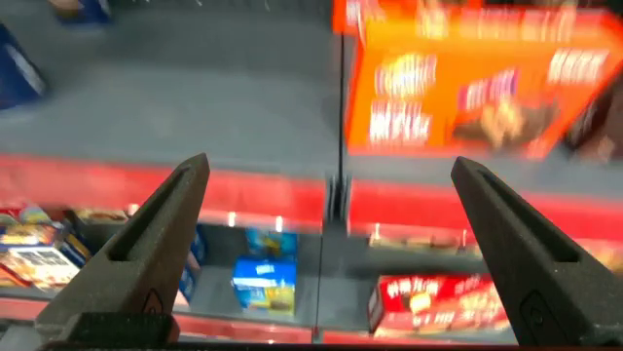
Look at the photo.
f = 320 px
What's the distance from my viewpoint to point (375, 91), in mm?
I'd estimate 230 millimetres.
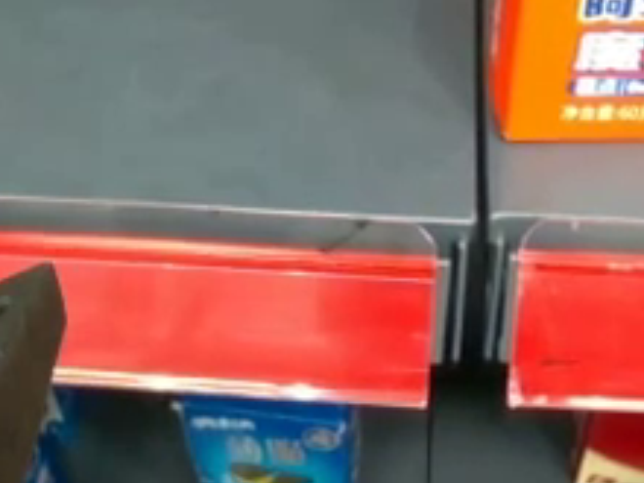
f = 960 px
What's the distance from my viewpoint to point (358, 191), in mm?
I'd estimate 244 millimetres.
